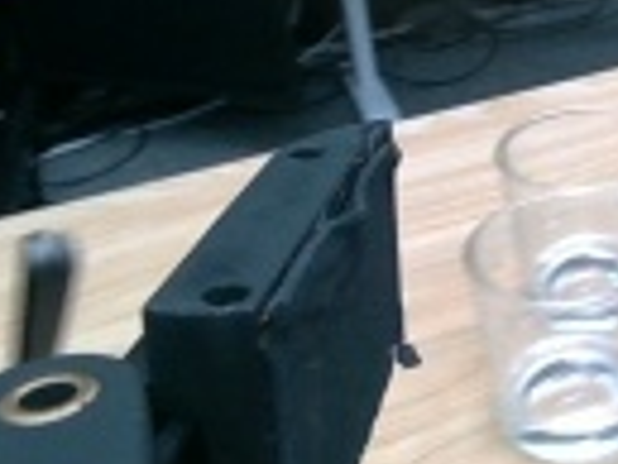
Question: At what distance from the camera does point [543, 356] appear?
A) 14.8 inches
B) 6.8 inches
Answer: A)

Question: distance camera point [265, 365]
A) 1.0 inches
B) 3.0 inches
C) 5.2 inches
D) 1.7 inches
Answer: B)

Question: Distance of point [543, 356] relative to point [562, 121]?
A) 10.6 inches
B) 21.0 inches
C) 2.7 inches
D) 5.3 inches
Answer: D)

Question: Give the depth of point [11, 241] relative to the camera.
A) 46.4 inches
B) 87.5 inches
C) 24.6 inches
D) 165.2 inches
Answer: C)

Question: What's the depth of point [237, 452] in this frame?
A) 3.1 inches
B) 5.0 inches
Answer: A)

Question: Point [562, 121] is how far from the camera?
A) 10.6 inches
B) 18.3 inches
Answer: B)

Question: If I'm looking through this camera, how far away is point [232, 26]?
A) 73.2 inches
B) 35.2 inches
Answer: A)

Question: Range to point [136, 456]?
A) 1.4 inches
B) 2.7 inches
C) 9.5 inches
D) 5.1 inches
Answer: B)

